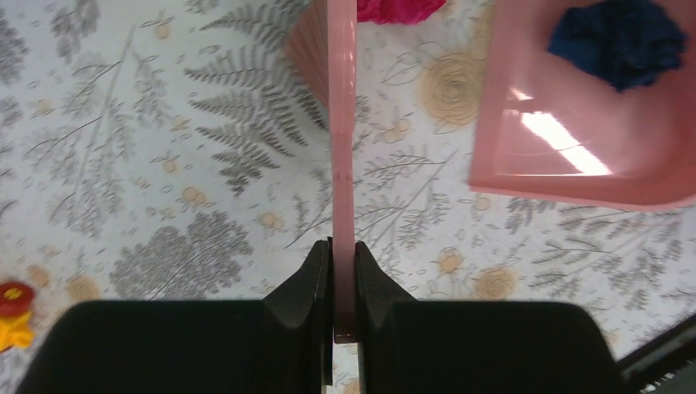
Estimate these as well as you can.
How long is a straight line from the fingertips to the salmon dustpan located at (586,144)?
A. 2.3 cm B. 17.5 cm C. 4.5 cm D. 8.9 cm
=> B
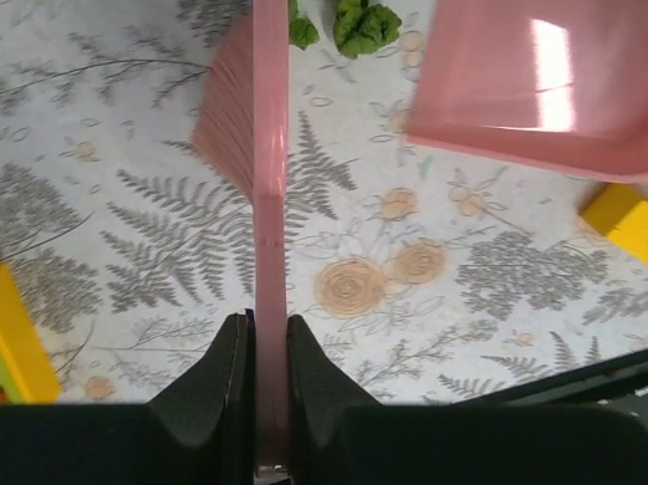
How long is a straight line from the fingertips to the pink dustpan located at (567,86)?
A. 31.3 cm B. 12.2 cm C. 19.6 cm
=> C
